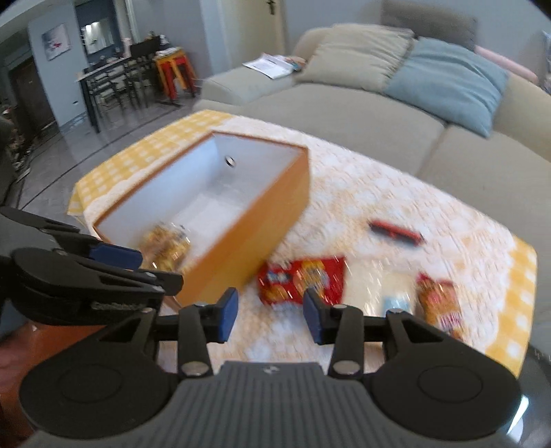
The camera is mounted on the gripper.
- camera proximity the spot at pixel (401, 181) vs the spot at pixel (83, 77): the spot at pixel (401, 181)
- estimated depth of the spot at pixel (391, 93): 79.5 centimeters
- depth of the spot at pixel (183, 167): 44.7 centimeters
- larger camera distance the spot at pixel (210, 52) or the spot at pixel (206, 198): the spot at pixel (210, 52)
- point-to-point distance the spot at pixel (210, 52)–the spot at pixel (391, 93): 202.4 centimeters
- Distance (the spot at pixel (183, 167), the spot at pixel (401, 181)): 44.1 centimeters
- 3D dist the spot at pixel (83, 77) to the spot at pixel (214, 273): 313.4 centimeters
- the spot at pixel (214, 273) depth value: 28.3 centimeters
